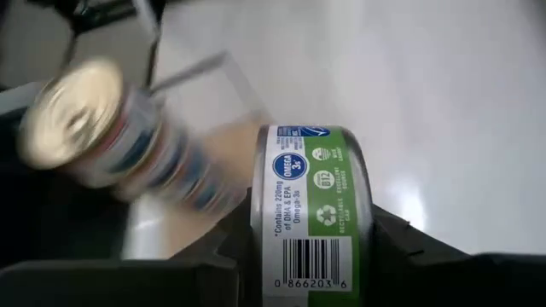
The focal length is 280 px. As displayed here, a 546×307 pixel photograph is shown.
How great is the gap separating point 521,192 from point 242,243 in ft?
1.432

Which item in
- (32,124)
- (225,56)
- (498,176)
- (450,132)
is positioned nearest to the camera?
(32,124)

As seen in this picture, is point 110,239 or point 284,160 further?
point 110,239

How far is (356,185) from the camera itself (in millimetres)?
81

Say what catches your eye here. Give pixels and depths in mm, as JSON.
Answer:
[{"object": "green-labelled seafood tin", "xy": [311, 214], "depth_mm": 75}]

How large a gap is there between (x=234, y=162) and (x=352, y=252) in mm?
377

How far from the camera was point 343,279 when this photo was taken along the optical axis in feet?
0.232

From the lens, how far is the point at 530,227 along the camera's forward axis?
33.7 cm

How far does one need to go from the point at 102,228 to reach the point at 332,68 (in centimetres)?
51.7

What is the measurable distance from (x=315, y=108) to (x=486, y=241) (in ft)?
1.011

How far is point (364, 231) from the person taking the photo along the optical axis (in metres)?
0.075

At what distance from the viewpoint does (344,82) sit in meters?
0.490

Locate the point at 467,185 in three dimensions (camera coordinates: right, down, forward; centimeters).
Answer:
(26.1, 4.2, 37.4)

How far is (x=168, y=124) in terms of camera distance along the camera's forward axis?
0.263m

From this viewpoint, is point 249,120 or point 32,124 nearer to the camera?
point 32,124

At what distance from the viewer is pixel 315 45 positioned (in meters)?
0.539

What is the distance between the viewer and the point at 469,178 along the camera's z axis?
377 millimetres

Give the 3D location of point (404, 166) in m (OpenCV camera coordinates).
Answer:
(0.189, 0.018, 0.406)
